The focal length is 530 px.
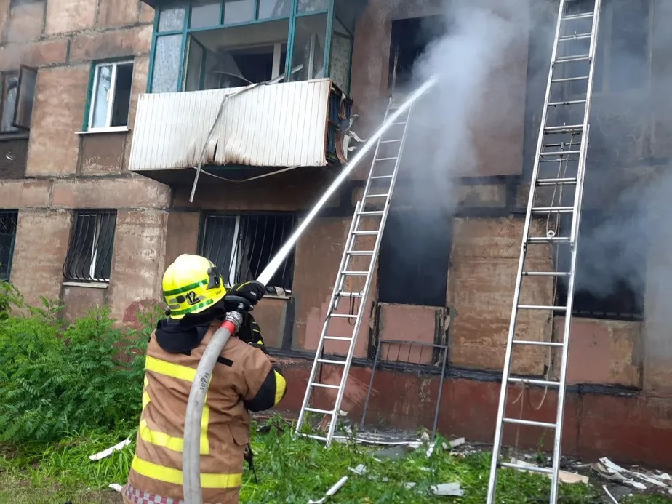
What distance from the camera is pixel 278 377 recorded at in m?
2.36

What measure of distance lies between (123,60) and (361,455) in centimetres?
735

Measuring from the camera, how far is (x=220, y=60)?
307 inches

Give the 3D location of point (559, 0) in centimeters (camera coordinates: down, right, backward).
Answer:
(-280, 249, -591)

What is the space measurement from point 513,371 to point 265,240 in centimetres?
358

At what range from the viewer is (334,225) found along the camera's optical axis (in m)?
6.74

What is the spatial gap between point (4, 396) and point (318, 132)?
432 cm

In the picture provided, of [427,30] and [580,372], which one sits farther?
[427,30]

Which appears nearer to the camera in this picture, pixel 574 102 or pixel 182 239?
pixel 574 102

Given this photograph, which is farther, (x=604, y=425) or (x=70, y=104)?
(x=70, y=104)

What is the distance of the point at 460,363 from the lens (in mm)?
5867

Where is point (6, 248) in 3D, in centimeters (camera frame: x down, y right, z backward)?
(-6, -589, -950)

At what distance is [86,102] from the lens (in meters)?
8.69

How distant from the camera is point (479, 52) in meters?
6.21

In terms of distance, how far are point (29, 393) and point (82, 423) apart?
624 mm

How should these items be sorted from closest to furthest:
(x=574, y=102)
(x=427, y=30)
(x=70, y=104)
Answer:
1. (x=574, y=102)
2. (x=427, y=30)
3. (x=70, y=104)

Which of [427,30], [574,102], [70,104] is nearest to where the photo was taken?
[574,102]

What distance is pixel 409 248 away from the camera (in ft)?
21.2

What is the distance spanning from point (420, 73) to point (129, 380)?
4.99 metres

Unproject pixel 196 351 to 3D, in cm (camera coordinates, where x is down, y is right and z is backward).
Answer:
(42, -59, -225)

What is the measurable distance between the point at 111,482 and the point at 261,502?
1.54 metres

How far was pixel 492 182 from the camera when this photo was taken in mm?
6008

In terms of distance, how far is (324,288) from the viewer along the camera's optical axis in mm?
6672
